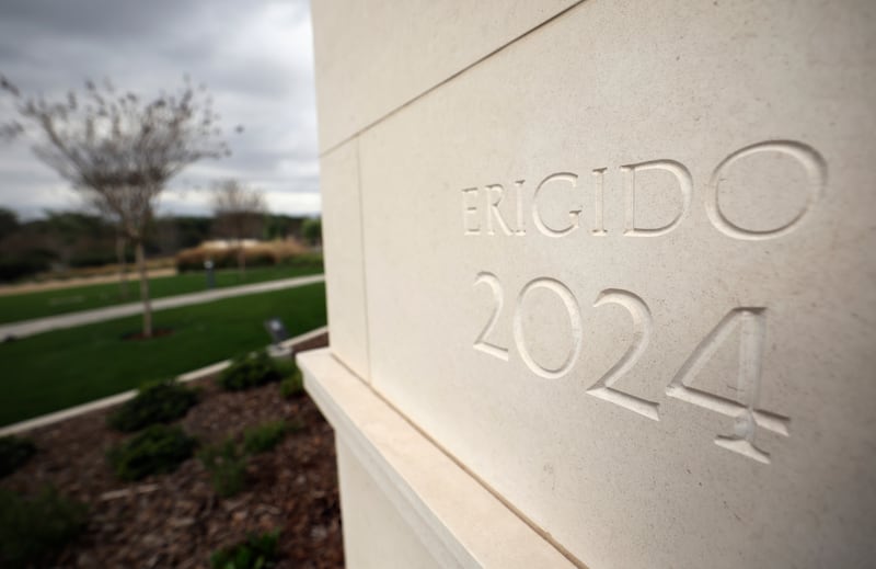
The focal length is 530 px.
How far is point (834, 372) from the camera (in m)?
0.37
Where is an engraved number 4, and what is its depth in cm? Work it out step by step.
Location: (744, 383)
Edges: (724, 317), (745, 455)
Span in pixels = sqrt((745 - 724)**2 + (455 - 317)**2) = 140 px
Real span ~ 10.8 cm
Depth = focal length * real span / span in pixels = 530 * 10.8 / 140 = 40.9 cm
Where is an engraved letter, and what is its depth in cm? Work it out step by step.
Location: (772, 146)
Edges: (709, 218), (822, 158)
Span in pixels = sqrt((822 - 709)**2 + (218 - 158)**2) = 128 px
Real span ~ 9.2 cm
Depth = focal length * real span / span in pixels = 530 * 9.2 / 128 = 38.1 cm
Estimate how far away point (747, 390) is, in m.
0.41
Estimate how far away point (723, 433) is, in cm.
42.4
